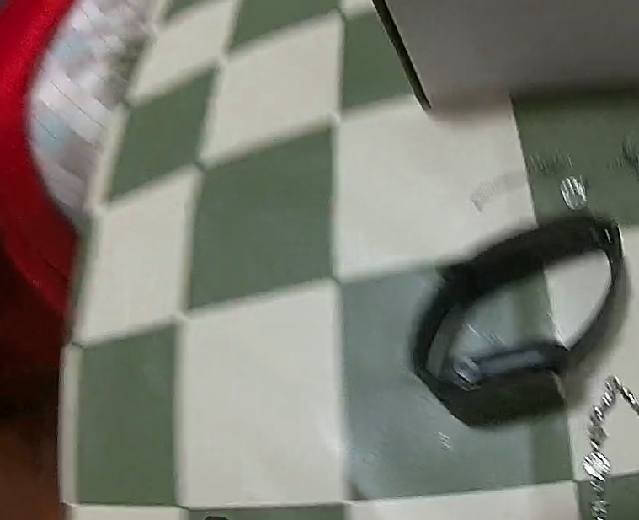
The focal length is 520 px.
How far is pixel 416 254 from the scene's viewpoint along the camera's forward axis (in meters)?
0.19

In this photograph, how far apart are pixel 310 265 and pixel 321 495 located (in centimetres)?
8.7

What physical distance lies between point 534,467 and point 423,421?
40mm

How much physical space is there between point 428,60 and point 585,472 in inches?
6.21

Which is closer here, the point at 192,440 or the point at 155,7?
the point at 192,440

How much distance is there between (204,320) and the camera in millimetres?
219

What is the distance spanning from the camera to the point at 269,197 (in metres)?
0.23

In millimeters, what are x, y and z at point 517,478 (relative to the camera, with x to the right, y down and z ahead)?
(60, 67, 140)

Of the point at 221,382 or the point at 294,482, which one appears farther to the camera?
the point at 221,382

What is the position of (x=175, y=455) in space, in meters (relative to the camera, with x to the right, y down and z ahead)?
(-0.064, 0.077, 0.201)

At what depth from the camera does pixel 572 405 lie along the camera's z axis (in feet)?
0.46

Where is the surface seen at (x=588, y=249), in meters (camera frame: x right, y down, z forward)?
(0.088, -0.006, 0.156)

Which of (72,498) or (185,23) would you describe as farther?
(185,23)

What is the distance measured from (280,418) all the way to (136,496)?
3.30 inches

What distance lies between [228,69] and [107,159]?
0.10m

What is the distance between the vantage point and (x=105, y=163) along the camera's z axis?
31.1 centimetres

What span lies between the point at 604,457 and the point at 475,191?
0.11 metres

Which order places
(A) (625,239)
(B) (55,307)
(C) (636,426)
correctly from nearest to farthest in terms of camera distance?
(C) (636,426), (A) (625,239), (B) (55,307)

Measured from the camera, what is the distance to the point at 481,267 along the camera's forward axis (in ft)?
0.52

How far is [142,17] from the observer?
17.32 inches

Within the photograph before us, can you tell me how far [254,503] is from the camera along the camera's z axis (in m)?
0.18

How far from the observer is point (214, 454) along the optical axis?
19.2 cm

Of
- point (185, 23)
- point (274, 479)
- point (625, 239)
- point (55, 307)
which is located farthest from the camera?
point (55, 307)
